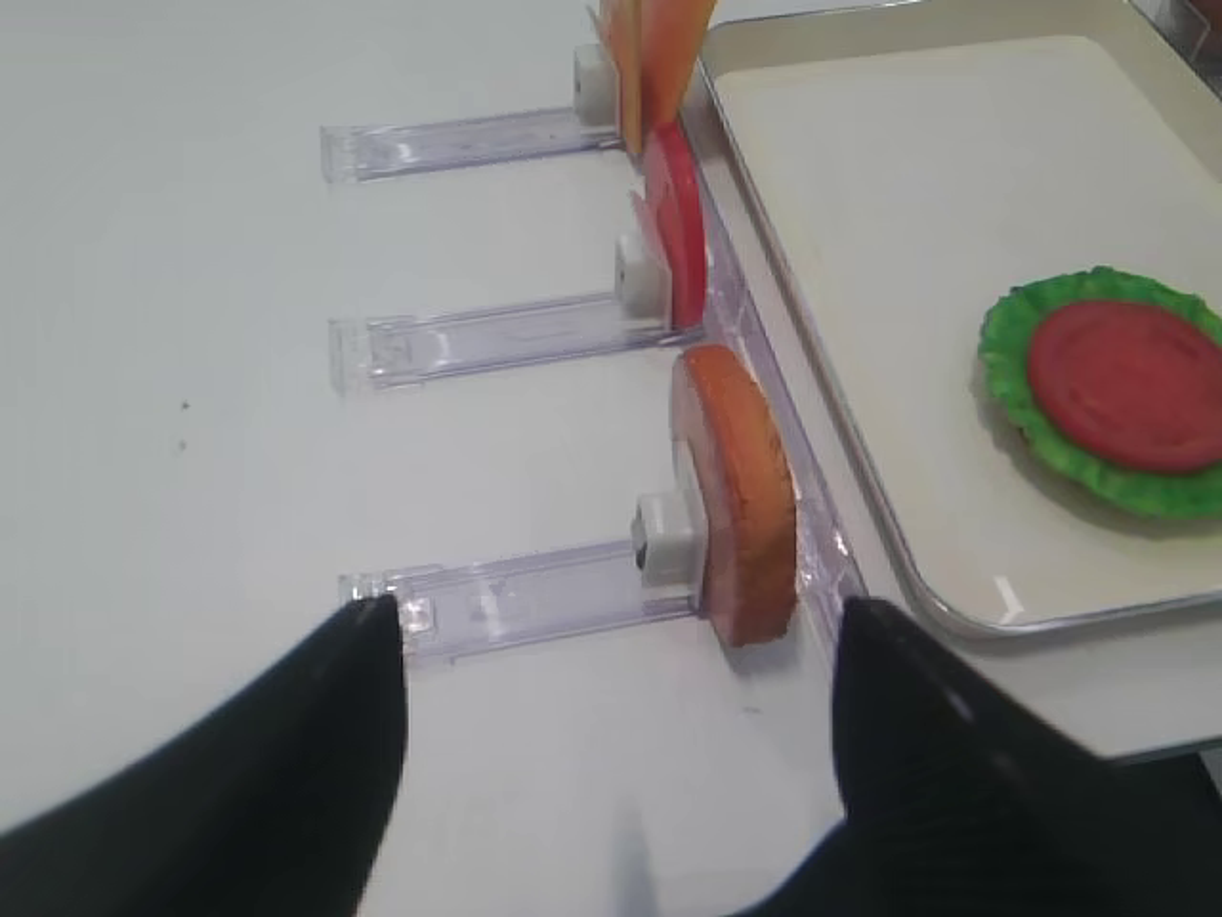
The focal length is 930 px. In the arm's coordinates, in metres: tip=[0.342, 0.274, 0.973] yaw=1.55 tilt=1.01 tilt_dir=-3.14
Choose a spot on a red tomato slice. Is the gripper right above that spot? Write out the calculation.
Red tomato slice: pixel (1127, 377)
Going straight down, the gripper lands at: (643, 907)
Error right in the picture ≈ 0.191 m
Error up in the picture ≈ 0.175 m
Picture right, in the arm's axes = (cos(yaw), sin(yaw)) = (cos(1.55), sin(1.55)) = (0.021, 1.000)
Picture up, in the arm's axes = (-sin(yaw), cos(yaw)) = (-1.000, 0.021)
Move = error right · picture right + error up · picture up = 0.191 · (0.021, 1.000) + 0.175 · (-1.000, 0.021) = (-0.171, 0.195) m
Target = tip + move = (0.342, 0.274) + (-0.171, 0.195) = (0.171, 0.469) m
Length of the move = √((-0.171)² + 0.195²) = 0.259 m
Lined up (within 0.02 m)? 0.259 ≥ 0.02, so no
